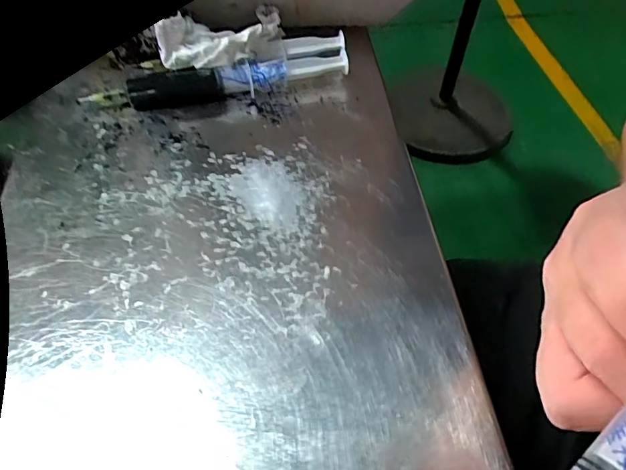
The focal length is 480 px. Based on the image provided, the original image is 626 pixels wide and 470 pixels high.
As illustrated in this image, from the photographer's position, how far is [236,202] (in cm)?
27.0

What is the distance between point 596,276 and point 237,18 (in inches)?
12.99

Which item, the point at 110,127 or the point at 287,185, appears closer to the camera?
the point at 287,185

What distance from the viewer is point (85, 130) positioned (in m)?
0.304

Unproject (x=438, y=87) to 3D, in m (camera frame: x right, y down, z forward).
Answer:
(0.404, -0.475, 1.559)

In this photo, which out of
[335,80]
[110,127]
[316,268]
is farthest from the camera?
[335,80]

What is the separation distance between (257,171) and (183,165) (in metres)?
0.045

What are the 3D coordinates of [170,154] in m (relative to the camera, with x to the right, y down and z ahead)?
(-0.086, -0.048, 0.293)

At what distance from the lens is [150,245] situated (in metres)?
0.252

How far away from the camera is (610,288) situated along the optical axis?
12.6cm

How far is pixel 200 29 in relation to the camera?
324 millimetres

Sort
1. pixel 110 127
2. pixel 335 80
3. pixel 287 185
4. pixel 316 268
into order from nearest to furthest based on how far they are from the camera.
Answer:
1. pixel 316 268
2. pixel 287 185
3. pixel 110 127
4. pixel 335 80

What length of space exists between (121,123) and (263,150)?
96 mm

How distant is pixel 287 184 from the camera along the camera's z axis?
28.0cm

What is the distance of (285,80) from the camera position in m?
0.326

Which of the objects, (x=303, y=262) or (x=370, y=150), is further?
(x=370, y=150)

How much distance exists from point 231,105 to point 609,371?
267 millimetres

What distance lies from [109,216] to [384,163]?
162mm

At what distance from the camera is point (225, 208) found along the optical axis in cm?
26.8

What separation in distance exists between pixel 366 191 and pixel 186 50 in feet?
0.509

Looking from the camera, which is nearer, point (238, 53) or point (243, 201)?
point (243, 201)

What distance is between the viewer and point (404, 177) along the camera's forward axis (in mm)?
292

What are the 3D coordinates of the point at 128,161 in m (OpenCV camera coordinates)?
(-0.110, -0.044, 0.288)
